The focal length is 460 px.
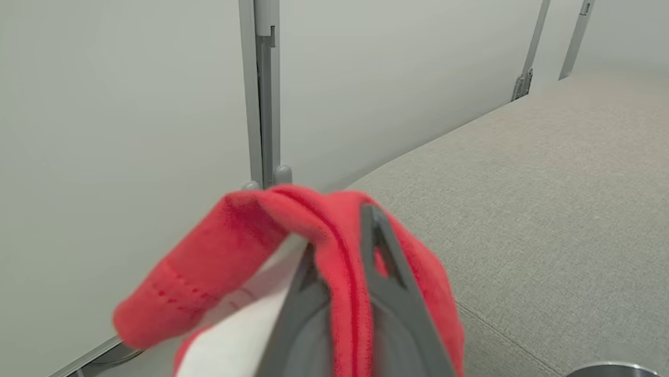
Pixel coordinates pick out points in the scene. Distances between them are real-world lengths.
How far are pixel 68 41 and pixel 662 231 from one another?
0.72m

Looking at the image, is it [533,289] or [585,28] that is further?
[585,28]

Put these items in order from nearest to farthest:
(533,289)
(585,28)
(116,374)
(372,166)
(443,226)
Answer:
(533,289)
(443,226)
(116,374)
(372,166)
(585,28)

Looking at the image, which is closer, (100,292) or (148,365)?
(100,292)

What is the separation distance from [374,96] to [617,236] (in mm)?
588

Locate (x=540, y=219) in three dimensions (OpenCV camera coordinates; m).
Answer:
(0.251, 0.037, 0.532)

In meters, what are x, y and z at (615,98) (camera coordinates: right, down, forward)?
(0.579, -0.185, 0.886)

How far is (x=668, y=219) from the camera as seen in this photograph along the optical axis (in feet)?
1.75

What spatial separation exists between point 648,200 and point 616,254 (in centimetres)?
14.1

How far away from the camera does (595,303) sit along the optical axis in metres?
0.43

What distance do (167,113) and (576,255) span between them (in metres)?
0.55

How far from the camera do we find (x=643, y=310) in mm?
421

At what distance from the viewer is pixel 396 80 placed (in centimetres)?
100.8

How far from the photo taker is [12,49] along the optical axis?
47.9 cm

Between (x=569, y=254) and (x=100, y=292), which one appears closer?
(x=569, y=254)

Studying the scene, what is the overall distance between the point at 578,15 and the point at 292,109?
3.480 ft

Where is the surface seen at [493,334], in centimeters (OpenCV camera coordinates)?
(15.8, 14.5, 43.6)

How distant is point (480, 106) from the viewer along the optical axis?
1.38 metres

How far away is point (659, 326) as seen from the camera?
0.41 m

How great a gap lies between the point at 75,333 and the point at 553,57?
151.0cm

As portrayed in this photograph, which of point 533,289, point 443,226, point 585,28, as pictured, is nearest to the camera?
point 533,289

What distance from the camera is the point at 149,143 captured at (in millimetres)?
640

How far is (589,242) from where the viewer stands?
0.50m
